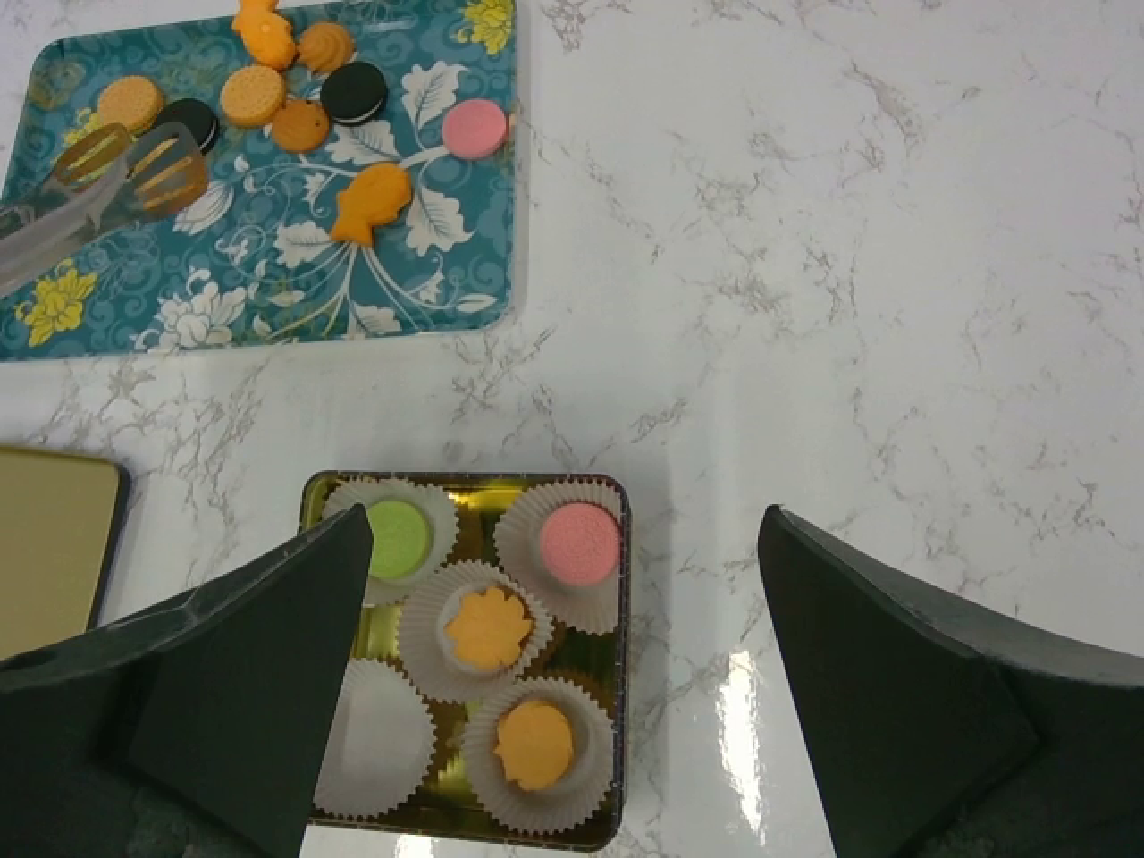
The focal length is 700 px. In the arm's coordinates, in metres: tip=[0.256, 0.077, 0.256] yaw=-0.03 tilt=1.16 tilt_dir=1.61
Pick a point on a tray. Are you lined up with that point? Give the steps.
Tray: at (243, 269)
Going straight down, the gripper lands at: (627, 590)
Error right in the picture ≈ -0.252 m
Error up in the picture ≈ 0.217 m
Picture right, in the arm's axes = (cos(yaw), sin(yaw)) = (cos(-0.03), sin(-0.03)) = (1.000, -0.030)
Picture up, in the arm's axes = (-sin(yaw), cos(yaw)) = (0.030, 1.000)
Move = error right * picture right + error up * picture up = -0.252 * (1.000, -0.030) + 0.217 * (0.030, 1.000) = (-0.245, 0.225) m
Target = tip + move = (0.256, 0.077) + (-0.245, 0.225) = (0.011, 0.302) m
Distance to move = sqrt((-0.245)^2 + 0.225^2) = 0.333 m
Lined up (within 0.02 m)? 0.333 >= 0.02, so no
